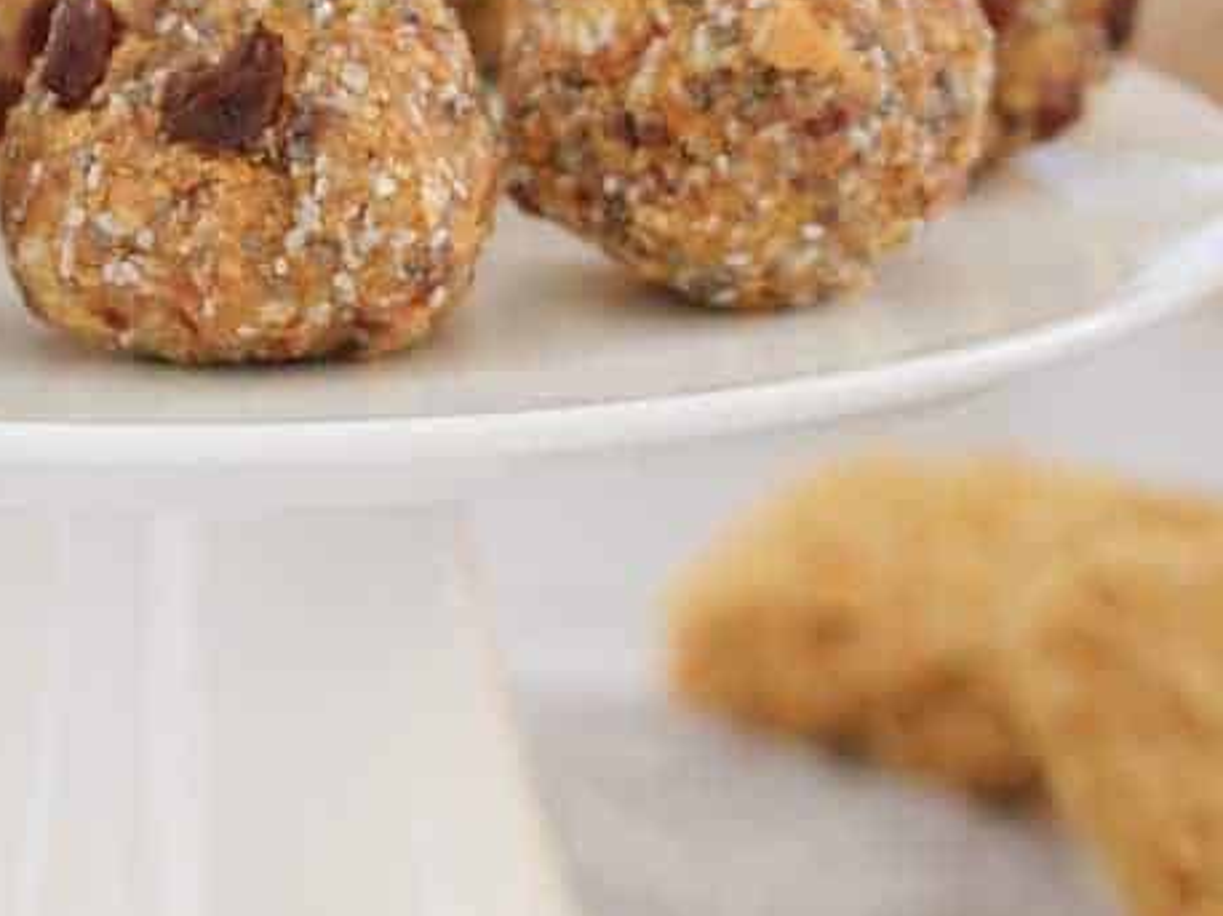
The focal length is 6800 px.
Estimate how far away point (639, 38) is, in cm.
52.3
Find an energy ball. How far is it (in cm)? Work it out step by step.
Position in the image: (249, 156)
Opposite edges: (1, 169), (495, 142)
Span in pixels = sqrt((495 - 1)^2 + (169 - 142)^2) = 495 px
True span ≈ 3.7 cm
Depth = focal length * true span / span in pixels = 6800 * 3.7 / 495 = 50.8 cm
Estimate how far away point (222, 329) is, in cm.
50.3
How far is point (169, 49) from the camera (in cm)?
51.3
